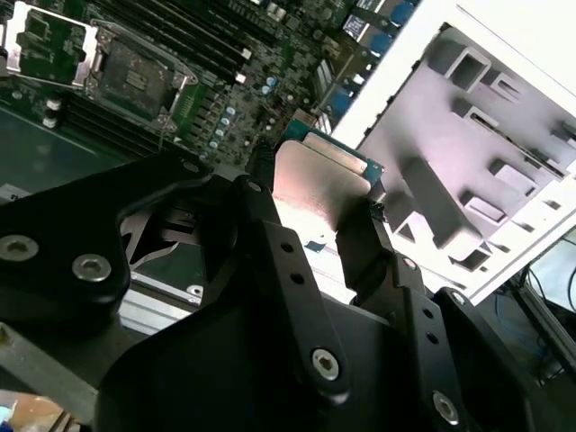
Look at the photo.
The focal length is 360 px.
how far away is the cpu @ x=317, y=175 from the camera in this shot
About 144 millimeters

Please compute the straight-line distance between the cpu @ x=317, y=175 and the surface at x=256, y=126.
About 238 millimeters

I want the one farther from the camera, the surface at x=256, y=126 or the surface at x=435, y=368.
The surface at x=256, y=126

In this picture, how far from the camera is the surface at x=271, y=158?
About 134 millimeters

The surface at x=422, y=229 vs the surface at x=114, y=337, which is nearer the lens?
The surface at x=114, y=337

